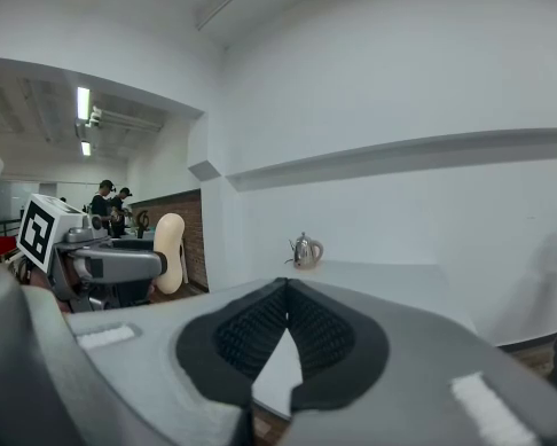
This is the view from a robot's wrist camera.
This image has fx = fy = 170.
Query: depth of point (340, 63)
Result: 79.4 cm.
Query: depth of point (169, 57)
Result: 97.4 cm.
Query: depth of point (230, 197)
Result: 159.0 cm.
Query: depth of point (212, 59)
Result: 132.3 cm.
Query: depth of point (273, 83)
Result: 110.5 cm.
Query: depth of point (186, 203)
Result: 240.9 cm.
